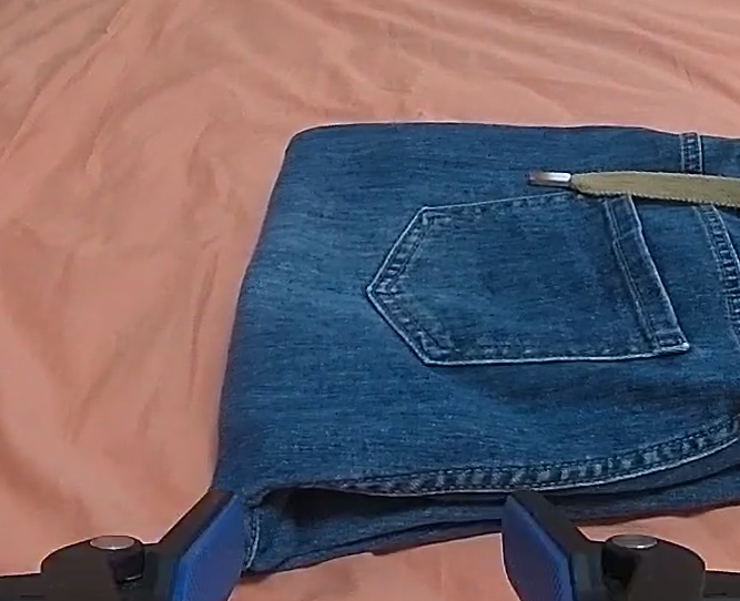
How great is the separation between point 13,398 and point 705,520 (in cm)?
33.5

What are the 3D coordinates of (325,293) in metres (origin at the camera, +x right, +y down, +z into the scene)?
(-0.020, -0.003, 0.374)

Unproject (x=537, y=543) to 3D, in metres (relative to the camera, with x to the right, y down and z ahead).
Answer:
(0.025, 0.036, 0.115)

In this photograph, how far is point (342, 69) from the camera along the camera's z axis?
64.7 cm

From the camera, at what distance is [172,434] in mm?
374

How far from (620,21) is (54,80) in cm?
49.9

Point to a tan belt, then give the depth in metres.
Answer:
(735,194), 0.380 metres

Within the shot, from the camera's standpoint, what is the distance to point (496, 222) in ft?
1.312

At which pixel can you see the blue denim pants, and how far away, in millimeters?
[545,333], 341 millimeters

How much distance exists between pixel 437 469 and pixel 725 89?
1.520 ft

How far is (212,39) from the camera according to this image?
702mm

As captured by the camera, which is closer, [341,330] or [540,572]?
[540,572]

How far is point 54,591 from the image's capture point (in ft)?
0.284

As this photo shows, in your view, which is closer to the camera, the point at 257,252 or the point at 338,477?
the point at 338,477

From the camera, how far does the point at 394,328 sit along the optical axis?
1.162 ft

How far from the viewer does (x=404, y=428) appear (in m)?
0.307

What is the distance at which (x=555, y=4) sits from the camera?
0.699 metres

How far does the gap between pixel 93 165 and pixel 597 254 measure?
37.1 centimetres

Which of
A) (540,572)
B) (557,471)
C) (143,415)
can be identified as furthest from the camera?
(143,415)
